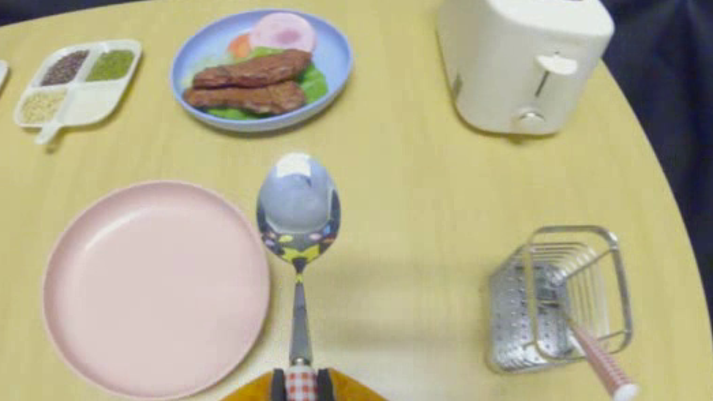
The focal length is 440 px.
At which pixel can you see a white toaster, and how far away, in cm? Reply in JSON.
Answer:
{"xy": [518, 42], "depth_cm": 33.5}

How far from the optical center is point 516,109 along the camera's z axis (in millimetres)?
405

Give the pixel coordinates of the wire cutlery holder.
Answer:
[556,296]

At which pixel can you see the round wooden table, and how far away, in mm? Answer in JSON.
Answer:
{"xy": [415, 179], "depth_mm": 420}

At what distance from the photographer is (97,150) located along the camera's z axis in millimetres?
418

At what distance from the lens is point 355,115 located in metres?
0.46

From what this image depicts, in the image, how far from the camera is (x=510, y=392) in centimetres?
30.6

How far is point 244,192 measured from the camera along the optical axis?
0.40m

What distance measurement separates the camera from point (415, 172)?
42.4 cm

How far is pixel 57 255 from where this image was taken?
320mm

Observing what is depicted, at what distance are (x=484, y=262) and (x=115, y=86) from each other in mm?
456

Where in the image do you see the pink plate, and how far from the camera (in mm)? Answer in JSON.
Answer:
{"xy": [154, 288], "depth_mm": 335}

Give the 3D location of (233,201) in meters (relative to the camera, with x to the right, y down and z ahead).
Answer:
(-0.113, 0.001, 0.396)

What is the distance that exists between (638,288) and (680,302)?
2.57 inches

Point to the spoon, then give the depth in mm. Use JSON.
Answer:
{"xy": [299, 212], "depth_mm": 175}

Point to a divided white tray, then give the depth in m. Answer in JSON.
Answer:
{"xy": [81, 83], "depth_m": 0.444}

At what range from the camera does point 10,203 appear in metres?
0.37

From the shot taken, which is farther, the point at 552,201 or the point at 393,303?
the point at 552,201

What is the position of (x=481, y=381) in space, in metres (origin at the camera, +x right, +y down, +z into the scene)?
(0.102, 0.164, 0.312)

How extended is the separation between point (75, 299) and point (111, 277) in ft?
0.14

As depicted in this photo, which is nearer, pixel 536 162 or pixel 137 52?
pixel 536 162

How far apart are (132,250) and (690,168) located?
1.03 m
